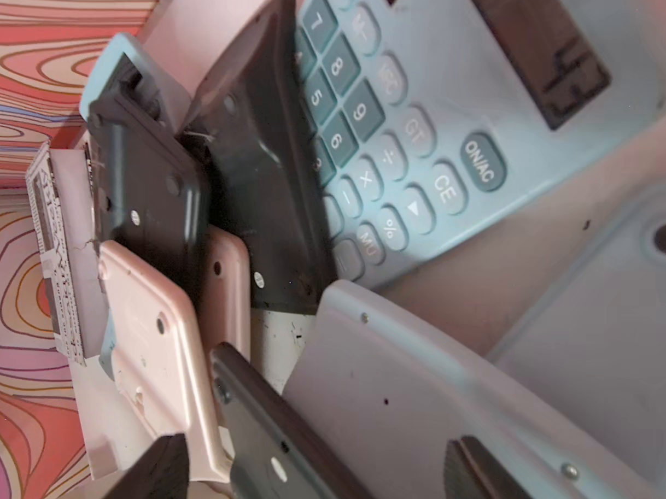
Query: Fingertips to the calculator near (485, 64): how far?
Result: 11 centimetres.
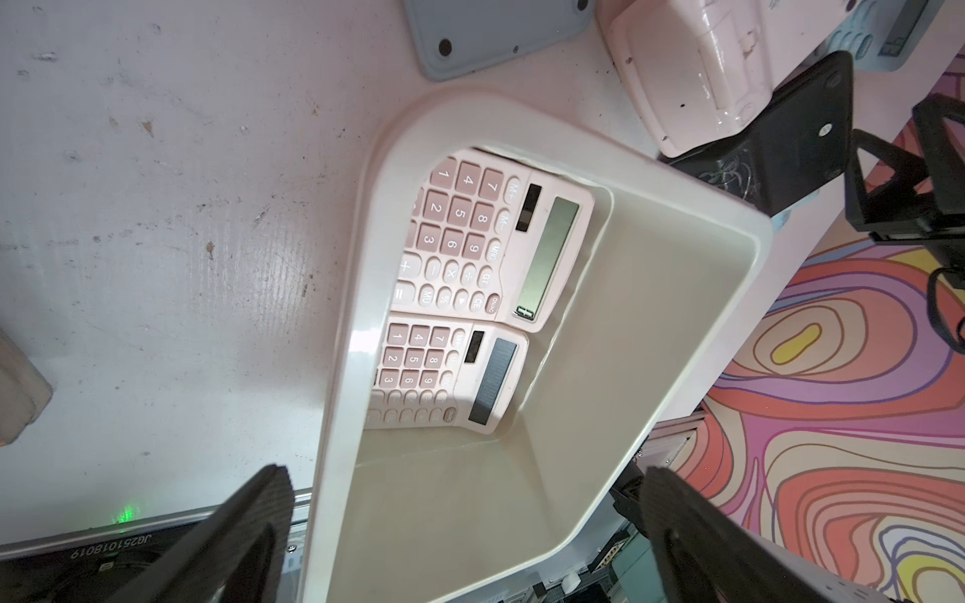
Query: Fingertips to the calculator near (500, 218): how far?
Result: 18 centimetres.
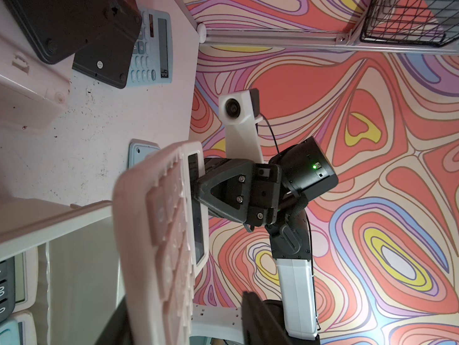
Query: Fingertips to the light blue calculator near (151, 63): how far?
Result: 44 centimetres.
